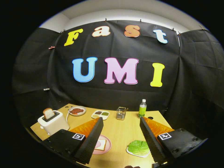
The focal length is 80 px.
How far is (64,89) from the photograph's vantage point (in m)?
0.900

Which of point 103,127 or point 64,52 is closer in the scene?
point 103,127

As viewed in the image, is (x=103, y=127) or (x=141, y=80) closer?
(x=103, y=127)

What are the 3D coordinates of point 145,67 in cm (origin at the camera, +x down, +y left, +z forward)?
(-20.6, -35.0, 74.2)

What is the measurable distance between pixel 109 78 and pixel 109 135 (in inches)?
24.00

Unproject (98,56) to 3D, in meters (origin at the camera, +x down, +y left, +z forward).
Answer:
(-0.350, 0.160, 0.783)

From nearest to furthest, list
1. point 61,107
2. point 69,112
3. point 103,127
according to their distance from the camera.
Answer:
point 103,127 < point 69,112 < point 61,107

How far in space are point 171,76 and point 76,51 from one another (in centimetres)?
124.0

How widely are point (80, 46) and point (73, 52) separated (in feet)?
0.378

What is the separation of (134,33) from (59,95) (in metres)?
1.348

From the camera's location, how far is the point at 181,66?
0.654 metres

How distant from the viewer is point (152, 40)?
0.679 metres

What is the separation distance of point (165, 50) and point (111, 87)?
83.8 cm

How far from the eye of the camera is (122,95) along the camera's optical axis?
0.812 meters

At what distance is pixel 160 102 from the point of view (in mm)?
786

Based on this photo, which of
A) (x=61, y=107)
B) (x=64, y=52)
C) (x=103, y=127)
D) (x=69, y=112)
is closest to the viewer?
(x=103, y=127)

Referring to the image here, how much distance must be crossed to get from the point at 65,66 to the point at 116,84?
0.714 metres

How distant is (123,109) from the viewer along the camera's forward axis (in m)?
0.674

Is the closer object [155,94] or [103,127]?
[103,127]

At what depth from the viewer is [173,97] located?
0.752 metres

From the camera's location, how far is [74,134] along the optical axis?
70 mm

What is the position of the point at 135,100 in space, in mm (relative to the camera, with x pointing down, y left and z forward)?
(217, -261, 805)

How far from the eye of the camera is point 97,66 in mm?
799
